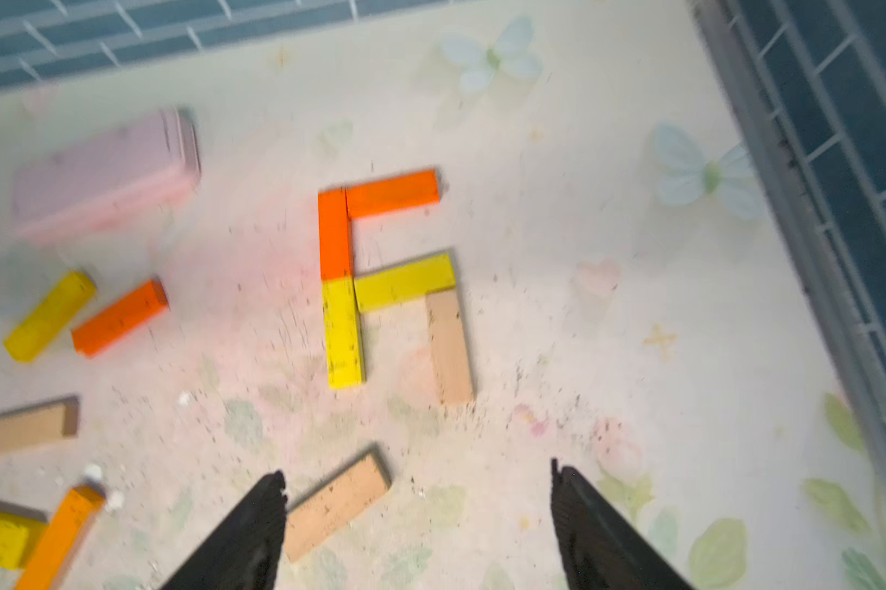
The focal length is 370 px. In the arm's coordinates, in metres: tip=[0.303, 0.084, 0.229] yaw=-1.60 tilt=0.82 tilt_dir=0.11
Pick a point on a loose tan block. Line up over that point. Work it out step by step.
Loose tan block: at (335, 506)
Where the gripper would land: (450, 438)
Gap right in the picture ~ -0.093 m
Gap up in the picture ~ -0.049 m
Picture right, in the arm's axes = (cos(yaw), sin(yaw)) = (cos(-1.60), sin(-1.60)) = (-0.029, -1.000)
Picture up, in the arm's axes = (-sin(yaw), cos(yaw)) = (1.000, -0.029)
Move = gap right * picture right + gap up * picture up = -0.093 * (-0.029, -1.000) + (-0.049) * (1.000, -0.029) = (-0.046, 0.094) m
New position = tip + move = (0.303, 0.084) + (-0.046, 0.094) = (0.257, 0.178) m
Length of the move = sqrt((-0.046)**2 + 0.094**2) = 0.105 m
Lined up already (within 0.02 m)? 0.105 >= 0.02, so no
